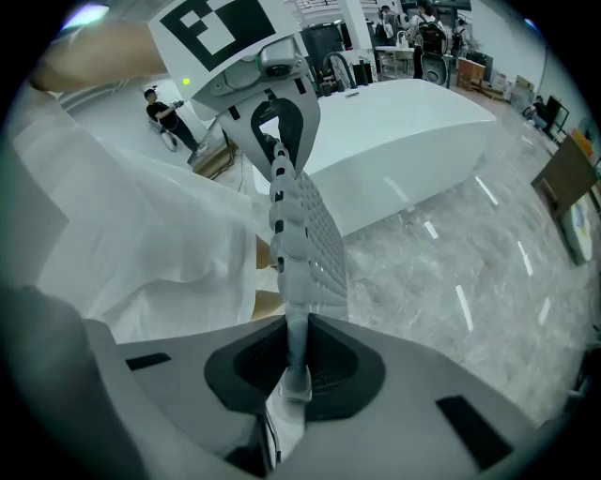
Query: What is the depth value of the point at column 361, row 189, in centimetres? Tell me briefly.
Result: Approximately 57.3cm.
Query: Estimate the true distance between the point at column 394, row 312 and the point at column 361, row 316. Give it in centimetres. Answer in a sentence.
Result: It comes to 19.1cm.
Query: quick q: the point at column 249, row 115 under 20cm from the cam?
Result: yes
